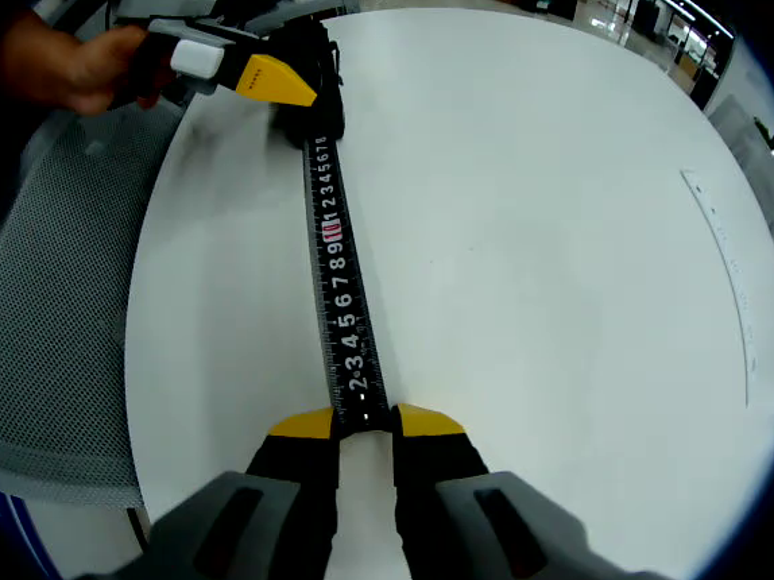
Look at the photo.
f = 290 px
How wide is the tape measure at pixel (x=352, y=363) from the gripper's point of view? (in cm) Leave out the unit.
2
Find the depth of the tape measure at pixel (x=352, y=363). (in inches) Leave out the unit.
5
